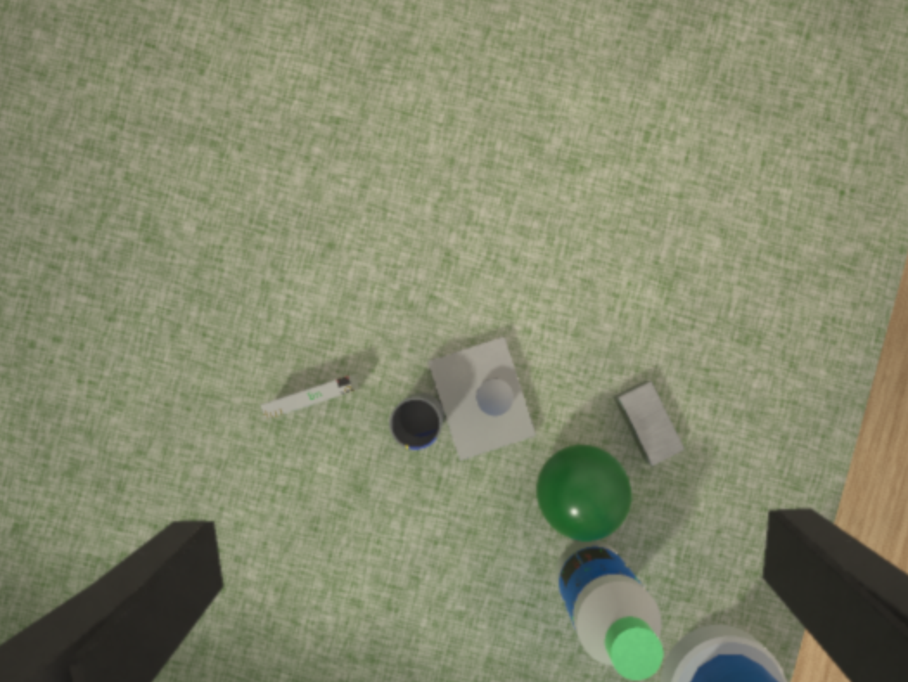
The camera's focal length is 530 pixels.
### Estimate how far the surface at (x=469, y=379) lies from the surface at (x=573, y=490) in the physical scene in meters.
0.109 m.

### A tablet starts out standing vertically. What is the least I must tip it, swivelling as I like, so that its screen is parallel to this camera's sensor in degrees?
88 deg.

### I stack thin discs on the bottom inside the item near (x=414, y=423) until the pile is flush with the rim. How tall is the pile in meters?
0.047 m.

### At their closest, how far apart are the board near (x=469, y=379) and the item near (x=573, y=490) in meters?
0.019 m.

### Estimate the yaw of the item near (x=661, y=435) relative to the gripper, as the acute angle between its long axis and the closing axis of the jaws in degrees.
65 deg.

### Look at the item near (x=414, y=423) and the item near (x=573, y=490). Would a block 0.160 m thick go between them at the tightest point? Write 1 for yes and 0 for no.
0

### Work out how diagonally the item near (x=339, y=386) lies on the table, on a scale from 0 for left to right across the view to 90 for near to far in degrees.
18 deg.

